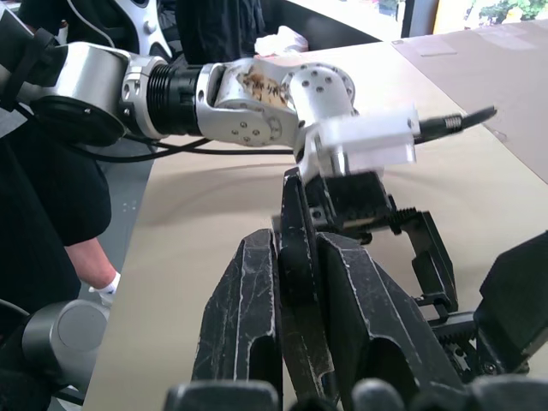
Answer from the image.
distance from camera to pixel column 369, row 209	20 cm
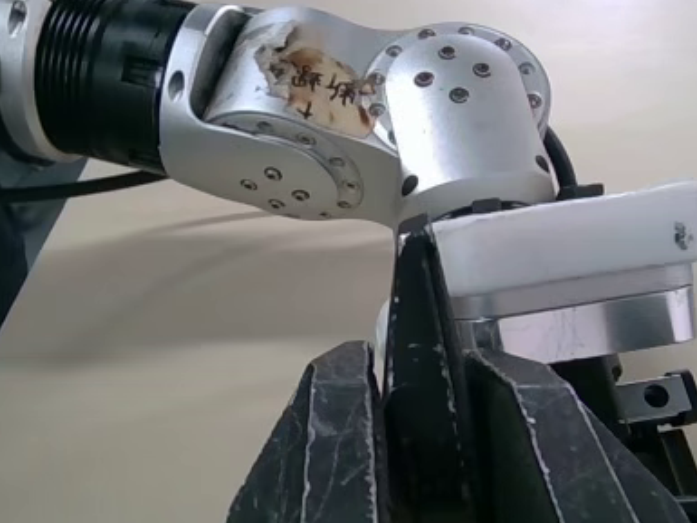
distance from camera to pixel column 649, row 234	12 cm
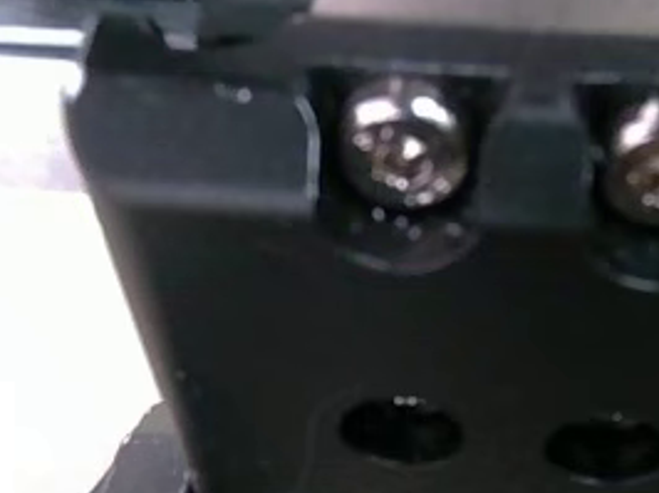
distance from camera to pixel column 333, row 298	5 cm
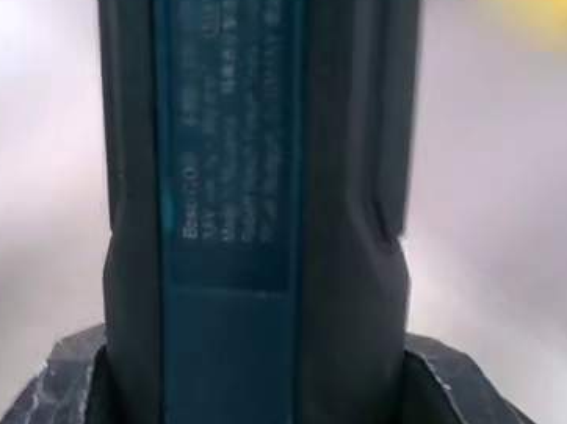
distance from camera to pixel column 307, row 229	6 cm
